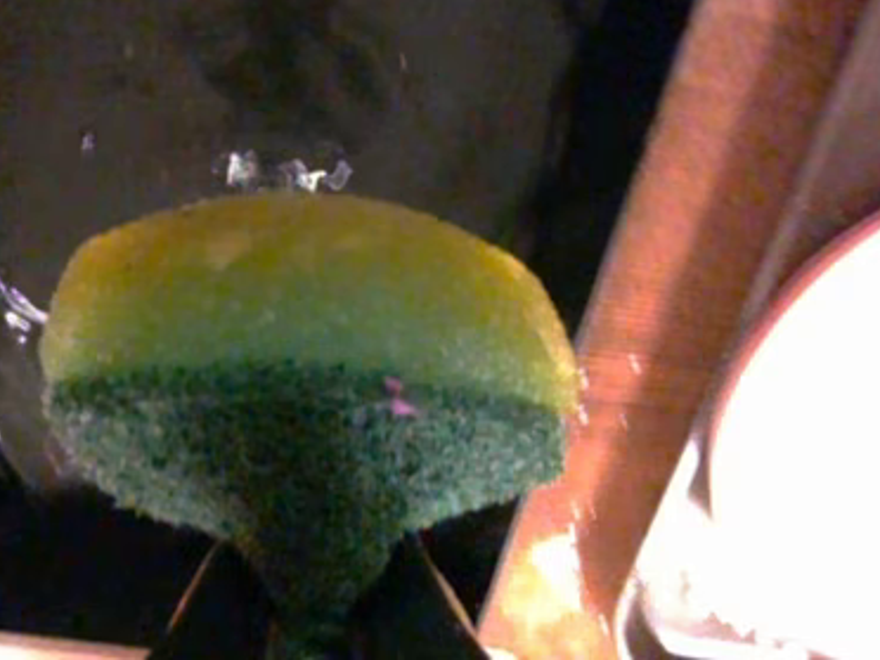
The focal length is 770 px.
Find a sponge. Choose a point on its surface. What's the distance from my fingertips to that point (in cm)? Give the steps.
Where the fingertips would meet: at (318, 507), depth ≈ 9.5 cm
Sponge: at (311, 363), depth ≈ 7.0 cm
Forward = object depth − fingertip depth = 7.0 − 9.5 = -2.5 cm
Right of the fingertips ≈ 0.0 cm
Down from the fingertips ≈ -2.2 cm
Total distance = √(forward² + right² + down²) = √((-2.5)² + 0.0² + (-2.2)²) = 3.3 cm
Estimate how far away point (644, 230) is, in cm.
24.0
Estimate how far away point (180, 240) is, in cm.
8.1
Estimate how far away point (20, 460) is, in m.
0.259
